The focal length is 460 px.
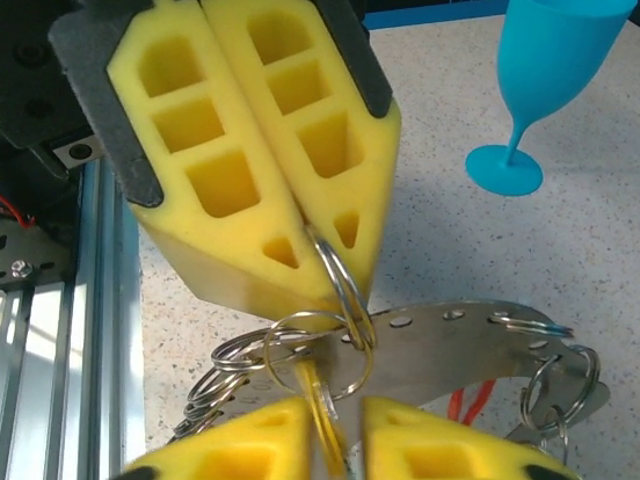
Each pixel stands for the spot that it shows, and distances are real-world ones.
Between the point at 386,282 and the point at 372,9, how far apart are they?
51.3 centimetres

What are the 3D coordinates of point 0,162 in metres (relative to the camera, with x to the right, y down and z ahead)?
(-0.231, -0.056, 0.332)

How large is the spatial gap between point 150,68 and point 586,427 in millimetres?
318

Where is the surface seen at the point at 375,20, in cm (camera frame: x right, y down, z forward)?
(8.1, -32.3, 67.1)

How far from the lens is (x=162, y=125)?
80mm

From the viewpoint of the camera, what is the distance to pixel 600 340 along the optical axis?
320mm

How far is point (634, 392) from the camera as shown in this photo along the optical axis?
29.4cm

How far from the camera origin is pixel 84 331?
0.328 metres

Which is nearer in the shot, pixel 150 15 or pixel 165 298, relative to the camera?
pixel 150 15

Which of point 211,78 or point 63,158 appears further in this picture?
point 63,158

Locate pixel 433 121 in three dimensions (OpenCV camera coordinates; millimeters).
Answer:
(123, -130, 495)

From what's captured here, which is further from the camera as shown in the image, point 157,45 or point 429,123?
point 429,123

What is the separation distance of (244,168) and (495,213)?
1.195 feet

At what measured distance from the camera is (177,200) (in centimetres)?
7.6

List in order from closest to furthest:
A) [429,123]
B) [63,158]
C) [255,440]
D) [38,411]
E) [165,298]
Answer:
[255,440]
[63,158]
[38,411]
[165,298]
[429,123]

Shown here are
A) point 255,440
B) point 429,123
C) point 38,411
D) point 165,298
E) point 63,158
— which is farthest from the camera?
point 429,123

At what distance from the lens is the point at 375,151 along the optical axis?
0.084 m

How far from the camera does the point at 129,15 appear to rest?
0.276 ft

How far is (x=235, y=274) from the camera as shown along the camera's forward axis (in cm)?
7.7

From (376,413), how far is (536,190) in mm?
401

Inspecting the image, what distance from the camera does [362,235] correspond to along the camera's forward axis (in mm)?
81

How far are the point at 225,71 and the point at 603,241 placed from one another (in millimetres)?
397

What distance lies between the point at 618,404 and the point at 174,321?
1.014 feet
